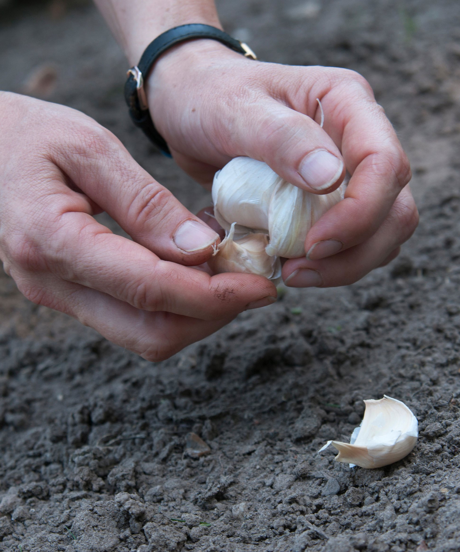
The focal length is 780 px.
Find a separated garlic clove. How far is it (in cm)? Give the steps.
Position in the image: (380, 435)
Edge pixels: (338, 461), (412, 413)
Apparent span = sqrt((412 - 338)^2 + (461 - 413)^2) = 88 px
Actual span: about 3.0 cm
Depth = focal length * actual span / apparent span = 780 * 3.0 / 88 = 26.6 cm
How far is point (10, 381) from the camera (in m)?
0.371
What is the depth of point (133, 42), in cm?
36.4
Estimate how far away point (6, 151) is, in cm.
28.4
